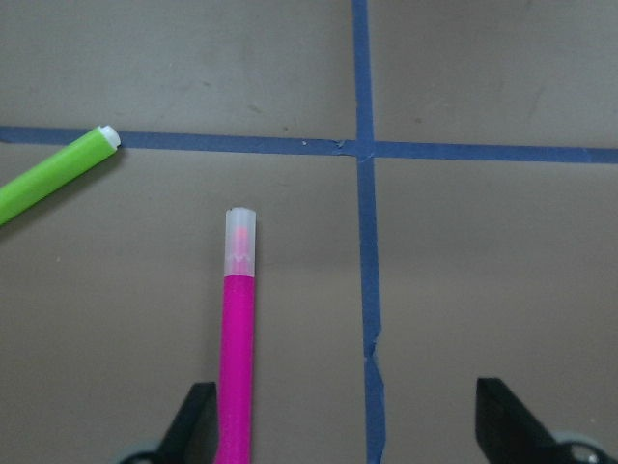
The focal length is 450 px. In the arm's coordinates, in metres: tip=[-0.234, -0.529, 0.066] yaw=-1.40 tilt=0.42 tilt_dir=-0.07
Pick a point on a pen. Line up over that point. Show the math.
Pen: pixel (235, 367)
Where the gripper would land: (321, 387)
Offset right in the image ~ -0.043 m
Offset up in the image ~ 0.010 m
Image right, in the arm's axes = (cos(yaw), sin(yaw)) = (cos(-1.40), sin(-1.40)) = (0.170, -0.985)
Image up, in the arm's axes = (-sin(yaw), cos(yaw)) = (0.985, 0.170)
Move = offset right * image right + offset up * image up = -0.043 * (0.170, -0.985) + 0.010 * (0.985, 0.170) = (0.003, 0.044) m
New position = tip + move = (-0.234, -0.529) + (0.003, 0.044) = (-0.231, -0.485) m
Length of the move = sqrt(0.003**2 + 0.044**2) = 0.044 m
Lined up before the move (within 0.02 m)? 0.044 >= 0.02, so no
